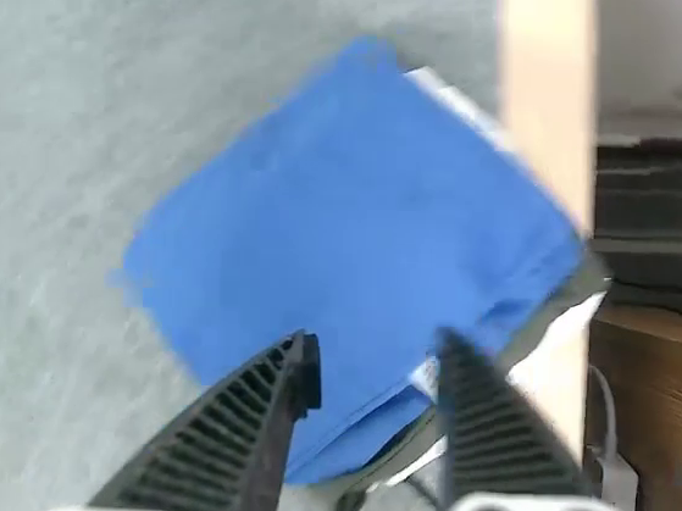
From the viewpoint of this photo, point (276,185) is 27.1 cm away.
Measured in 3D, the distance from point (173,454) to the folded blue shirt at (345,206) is 18.0 cm.
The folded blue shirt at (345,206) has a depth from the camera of 26.0 cm.
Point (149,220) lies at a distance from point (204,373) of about 8.8 cm.
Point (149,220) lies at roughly 29.9 cm from the camera.
